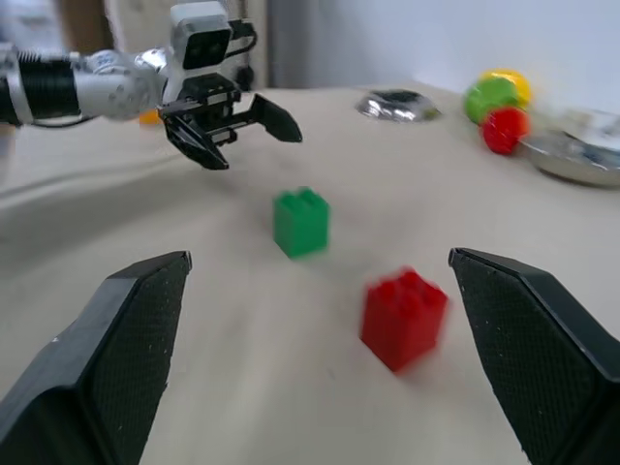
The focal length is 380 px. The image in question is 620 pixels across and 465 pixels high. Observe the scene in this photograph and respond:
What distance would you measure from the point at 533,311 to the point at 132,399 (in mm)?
73

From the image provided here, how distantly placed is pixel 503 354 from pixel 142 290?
7.3 cm

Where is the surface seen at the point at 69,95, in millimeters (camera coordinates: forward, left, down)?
(320, 198, -115)

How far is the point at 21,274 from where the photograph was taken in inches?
10.16

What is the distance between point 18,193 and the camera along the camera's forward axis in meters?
0.358

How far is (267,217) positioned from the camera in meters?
0.325

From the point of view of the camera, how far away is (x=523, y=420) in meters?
0.071

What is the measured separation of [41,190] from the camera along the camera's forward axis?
1.201ft

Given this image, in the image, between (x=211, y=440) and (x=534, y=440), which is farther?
(x=211, y=440)

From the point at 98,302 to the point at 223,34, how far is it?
0.298m

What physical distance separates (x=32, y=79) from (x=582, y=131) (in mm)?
576

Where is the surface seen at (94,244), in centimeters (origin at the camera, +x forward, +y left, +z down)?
(29.1, 16.0, 1.1)

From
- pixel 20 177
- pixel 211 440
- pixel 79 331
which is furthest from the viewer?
pixel 20 177

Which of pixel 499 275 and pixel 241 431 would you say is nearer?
pixel 499 275

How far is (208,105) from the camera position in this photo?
0.343 m

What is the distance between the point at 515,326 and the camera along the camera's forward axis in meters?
0.073

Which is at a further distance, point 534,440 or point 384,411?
point 384,411

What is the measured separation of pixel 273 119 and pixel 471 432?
30.2 centimetres

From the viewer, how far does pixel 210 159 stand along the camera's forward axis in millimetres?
328

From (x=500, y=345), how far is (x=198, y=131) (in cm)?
29.8

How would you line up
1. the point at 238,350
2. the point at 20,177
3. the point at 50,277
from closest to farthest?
the point at 238,350, the point at 50,277, the point at 20,177

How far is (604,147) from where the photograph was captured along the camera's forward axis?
0.434 meters

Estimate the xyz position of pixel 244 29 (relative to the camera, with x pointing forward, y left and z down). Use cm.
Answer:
(34.3, 5.3, -18.2)
